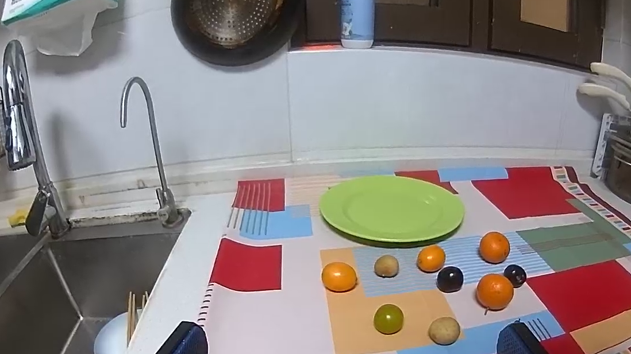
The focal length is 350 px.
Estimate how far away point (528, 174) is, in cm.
67.2
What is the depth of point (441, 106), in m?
0.628
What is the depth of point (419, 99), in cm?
61.6
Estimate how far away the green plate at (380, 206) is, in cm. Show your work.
Real span ≈ 21.8 cm
Edges: (319, 205), (463, 212)
Span in pixels = √((463 − 319)² + (212 − 205)²) = 144 px
Depth = focal length × real span ÷ span in pixels = 350 × 21.8 ÷ 144 = 53.0 cm
